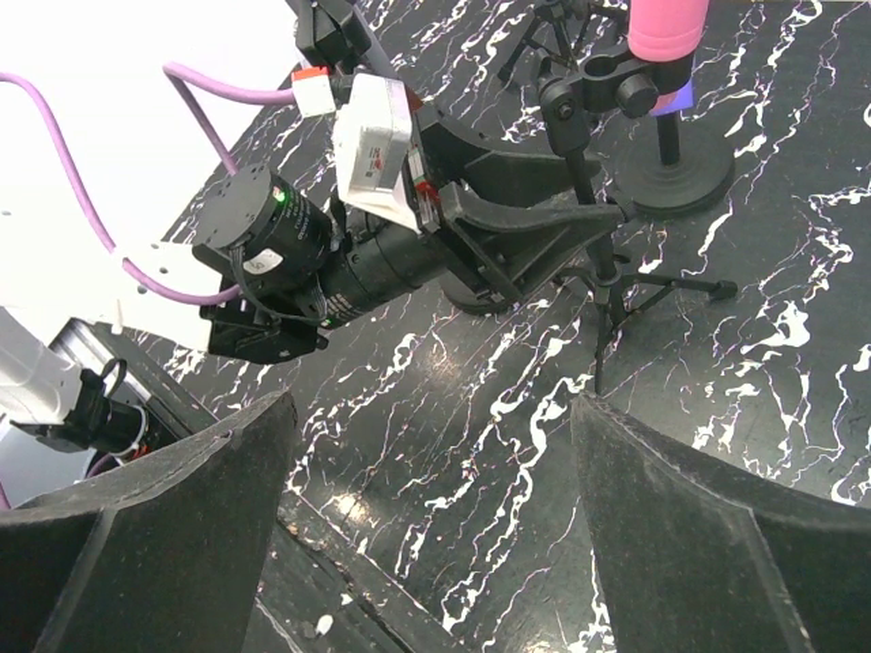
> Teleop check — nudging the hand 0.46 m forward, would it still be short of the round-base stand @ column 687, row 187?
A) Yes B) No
B) No
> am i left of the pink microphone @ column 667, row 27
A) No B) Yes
B) Yes
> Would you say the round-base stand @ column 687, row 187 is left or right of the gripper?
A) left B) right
B) right
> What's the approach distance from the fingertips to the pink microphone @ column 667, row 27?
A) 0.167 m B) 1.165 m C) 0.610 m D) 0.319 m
A) 0.167 m
